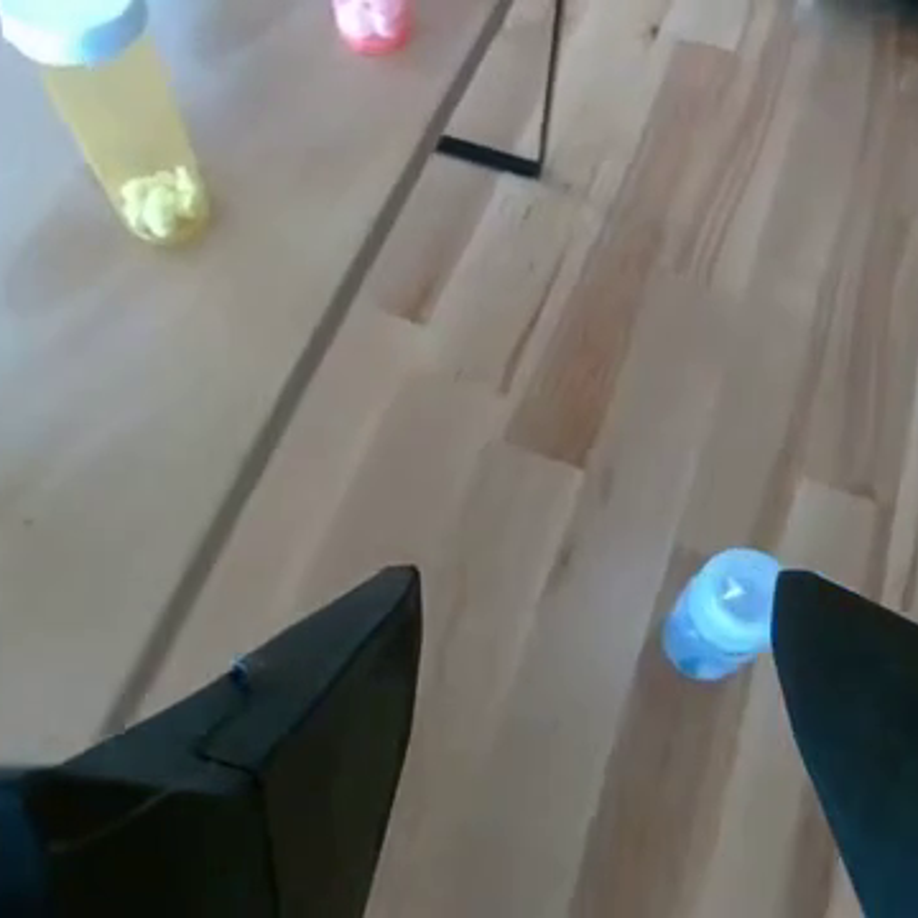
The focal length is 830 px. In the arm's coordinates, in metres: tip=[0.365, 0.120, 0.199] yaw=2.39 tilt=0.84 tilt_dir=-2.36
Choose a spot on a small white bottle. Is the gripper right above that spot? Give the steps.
Small white bottle: pixel (722, 615)
Spot straight below the gripper: (543, 796)
Error right in the image ≈ 0.055 m
Error up in the image ≈ 0.049 m
Image right, in the arm's axes = (cos(yaw), sin(yaw)) = (cos(2.39), sin(2.39)) = (-0.731, 0.683)
Image up, in the arm's axes = (-sin(yaw), cos(yaw)) = (-0.683, -0.731)
Move = error right × image right + error up × image up = 0.055 × (-0.731, 0.683) + 0.049 × (-0.683, -0.731) = (-0.074, 0.002) m
Goal = tip + move = (0.365, 0.120) + (-0.074, 0.002) = (0.291, 0.122) m
Distance to move = √((-0.074)² + 0.002²) = 0.074 m
Lined up (within 0.02 m)? 0.074 ≥ 0.02, so no
